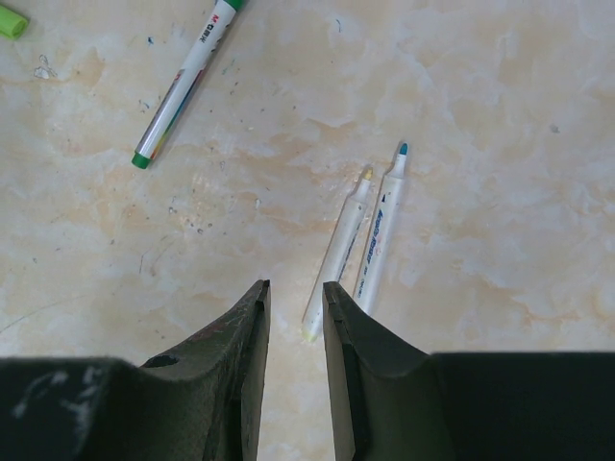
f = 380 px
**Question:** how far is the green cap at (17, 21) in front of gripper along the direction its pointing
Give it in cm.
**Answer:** around 12.8 cm

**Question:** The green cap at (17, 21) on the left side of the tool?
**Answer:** yes

